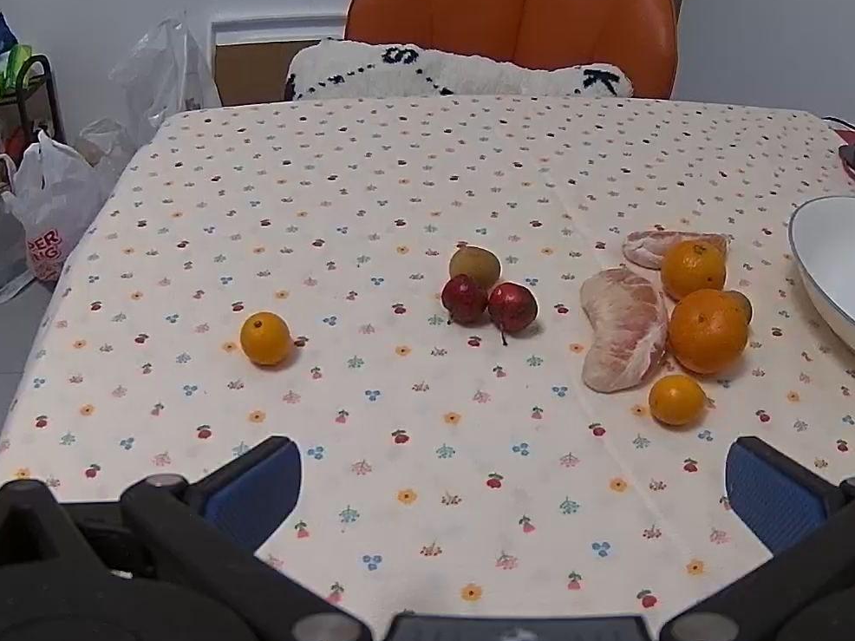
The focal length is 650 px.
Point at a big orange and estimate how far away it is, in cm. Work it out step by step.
Pixel: (708, 332)
Edge pixels: (708, 290), (708, 376)
Apparent span = 376 − 290 = 86 px
Actual span ≈ 4.4 cm
Depth = focal length × actual span / apparent span = 650 × 4.4 / 86 = 33.3 cm
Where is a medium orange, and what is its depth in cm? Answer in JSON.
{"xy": [694, 268], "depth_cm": 36.0}
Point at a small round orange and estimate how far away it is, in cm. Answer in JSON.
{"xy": [266, 339], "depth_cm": 28.9}
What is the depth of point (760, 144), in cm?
59.9
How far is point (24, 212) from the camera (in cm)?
116.1
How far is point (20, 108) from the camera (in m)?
1.27
